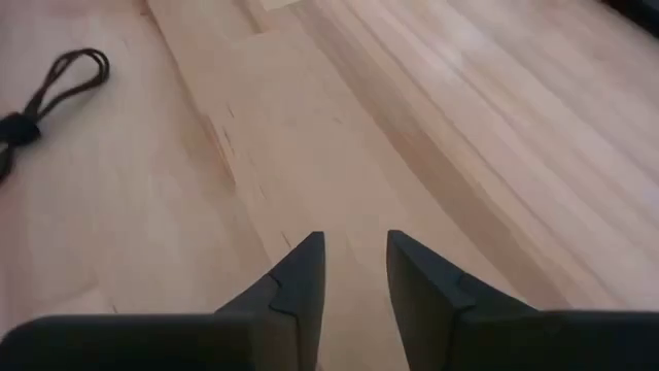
tool tip to the black strap along axis (centimetres): 13.4
the black strap offset left or right (centimetres; count left as positive): 22.4
